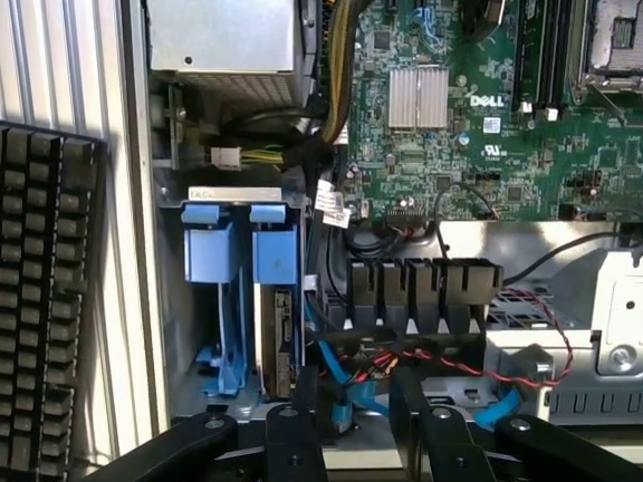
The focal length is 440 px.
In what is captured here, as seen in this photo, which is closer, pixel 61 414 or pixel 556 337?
pixel 556 337

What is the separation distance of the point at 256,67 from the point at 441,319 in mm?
193

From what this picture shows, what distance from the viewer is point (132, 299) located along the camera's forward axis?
0.384m

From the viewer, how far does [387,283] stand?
0.286 m

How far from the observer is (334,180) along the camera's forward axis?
297mm

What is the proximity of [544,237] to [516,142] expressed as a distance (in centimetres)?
8.6

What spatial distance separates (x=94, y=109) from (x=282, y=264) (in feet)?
0.811

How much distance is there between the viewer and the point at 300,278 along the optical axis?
0.741ft

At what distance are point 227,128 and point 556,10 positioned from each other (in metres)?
0.256

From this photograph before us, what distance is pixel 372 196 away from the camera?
351 mm

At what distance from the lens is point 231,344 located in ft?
0.857

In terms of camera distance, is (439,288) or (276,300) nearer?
(276,300)

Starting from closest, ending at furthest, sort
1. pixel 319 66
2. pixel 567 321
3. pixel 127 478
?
pixel 127 478 < pixel 567 321 < pixel 319 66

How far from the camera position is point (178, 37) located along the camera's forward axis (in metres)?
0.190

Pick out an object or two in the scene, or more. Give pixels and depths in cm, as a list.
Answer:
- disk [282, 321]: 22.7 cm
- black keyboard [26, 308]: 34.7 cm

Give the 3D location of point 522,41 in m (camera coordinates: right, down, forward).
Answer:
(0.150, -0.148, 0.325)

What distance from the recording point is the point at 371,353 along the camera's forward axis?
0.906 ft

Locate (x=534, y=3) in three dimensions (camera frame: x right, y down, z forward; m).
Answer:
(0.152, -0.169, 0.312)
